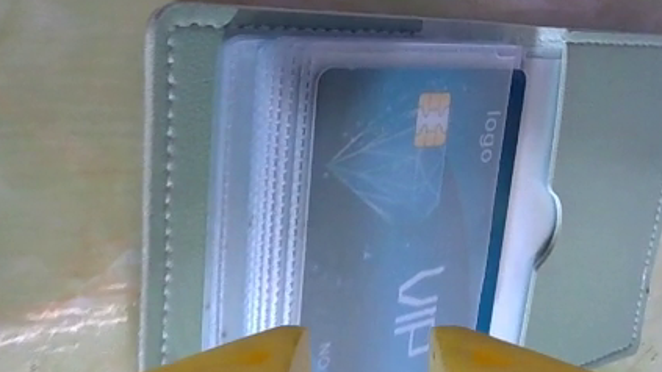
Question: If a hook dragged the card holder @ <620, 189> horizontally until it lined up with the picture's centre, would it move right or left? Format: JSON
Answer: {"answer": "left"}

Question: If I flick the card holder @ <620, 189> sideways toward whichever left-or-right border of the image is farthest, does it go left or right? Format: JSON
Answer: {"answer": "left"}

